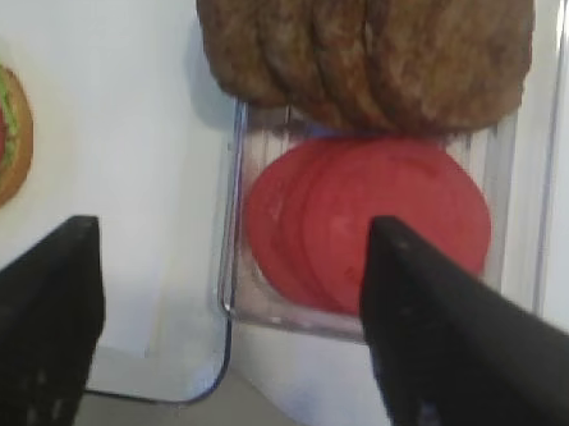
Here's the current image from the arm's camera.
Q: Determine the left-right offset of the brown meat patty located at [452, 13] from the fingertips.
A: Estimate: 3.7in to the right.
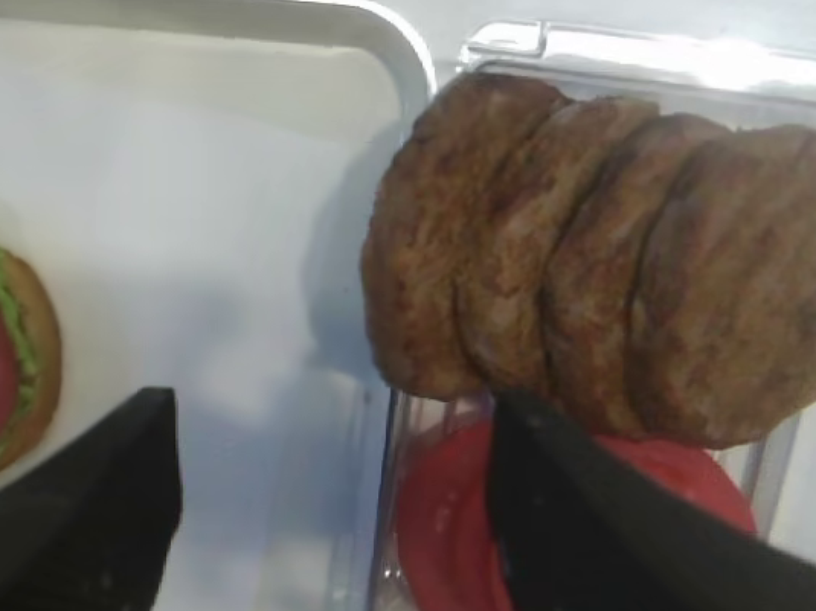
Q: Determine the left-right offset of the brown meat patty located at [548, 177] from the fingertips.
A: Estimate: 2.1in to the right.
